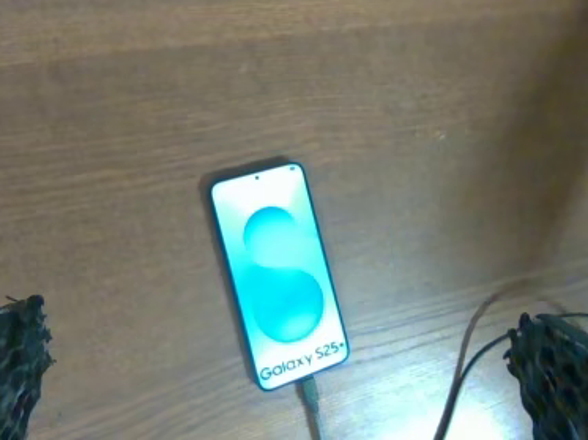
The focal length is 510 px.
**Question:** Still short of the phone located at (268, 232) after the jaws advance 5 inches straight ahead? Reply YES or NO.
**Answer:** YES.

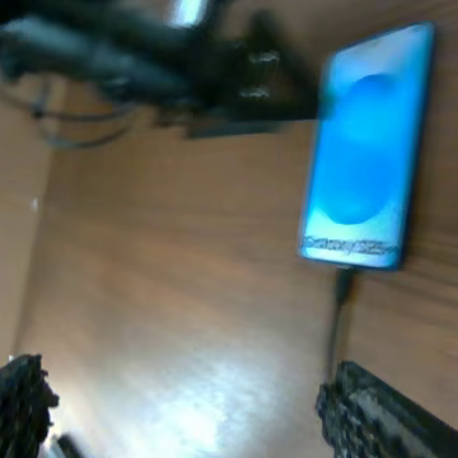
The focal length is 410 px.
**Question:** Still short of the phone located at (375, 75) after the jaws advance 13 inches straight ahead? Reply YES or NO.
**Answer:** NO.

